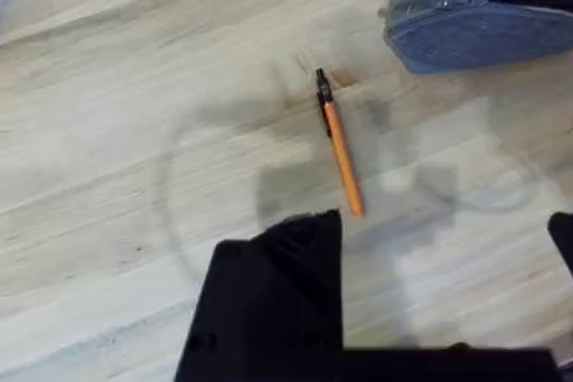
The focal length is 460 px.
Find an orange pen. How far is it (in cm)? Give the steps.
Position in the image: (326, 93)
Edges: (317, 71), (359, 214)
Apparent size = √((359 − 317)² + (214 − 71)²) = 149 px
Real size ≈ 14.3 cm
Distance from the camera = focal length × real size / apparent size = 460 × 14.3 / 149 = 44.1 cm
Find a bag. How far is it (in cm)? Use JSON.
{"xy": [499, 11], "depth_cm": 36.1}
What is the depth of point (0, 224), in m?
0.416
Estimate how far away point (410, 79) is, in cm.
44.9
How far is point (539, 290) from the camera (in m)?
0.486
